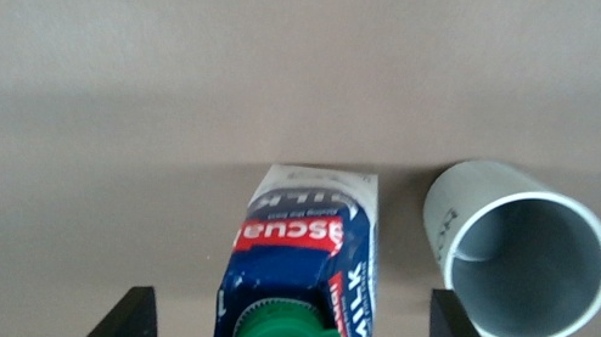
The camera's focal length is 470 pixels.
### how far is the hand from the milk at (301, 318) at the finger tips
(in millimeters)
16 mm

